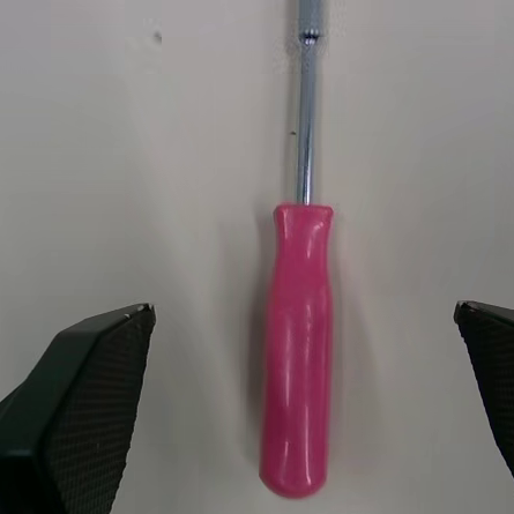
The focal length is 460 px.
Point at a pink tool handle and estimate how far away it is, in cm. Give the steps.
Pixel: (299, 303)
Edge pixels: (292, 497), (305, 206)
Apparent span = √((305 - 292)² + (497 - 206)²) = 291 px
True span ≈ 8.7 cm
Depth = focal length · true span / apparent span = 460 · 8.7 / 291 = 13.8 cm
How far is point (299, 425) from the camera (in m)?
0.14
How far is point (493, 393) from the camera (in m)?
0.09
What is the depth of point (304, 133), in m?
0.15
